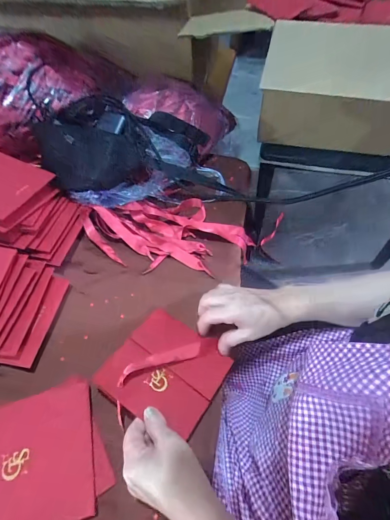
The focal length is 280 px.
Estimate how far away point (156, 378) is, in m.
0.374
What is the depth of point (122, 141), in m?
0.508
